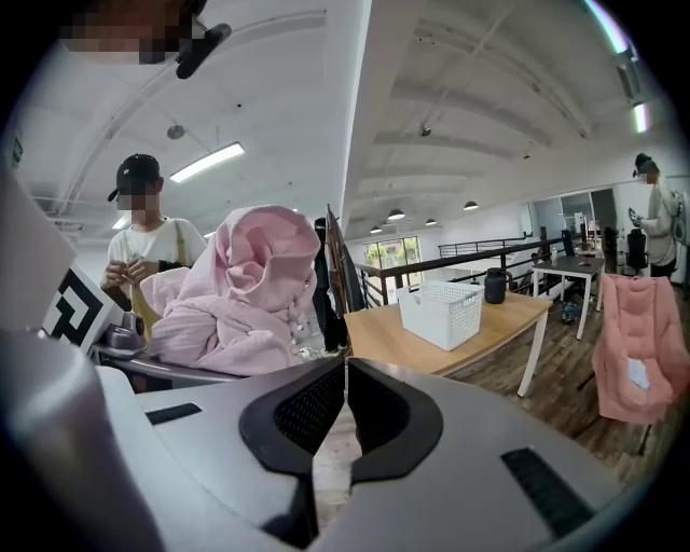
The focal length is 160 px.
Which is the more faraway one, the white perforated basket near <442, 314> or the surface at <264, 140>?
Probably the surface at <264, 140>.
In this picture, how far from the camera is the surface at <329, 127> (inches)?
About 95.9 in from the camera.
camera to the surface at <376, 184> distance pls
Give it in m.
It's about 5.074 m away.
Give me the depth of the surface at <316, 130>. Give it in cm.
I'd estimate 247.5 cm.
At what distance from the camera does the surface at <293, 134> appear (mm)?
2434 mm from the camera.
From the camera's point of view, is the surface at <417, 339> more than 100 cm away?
no
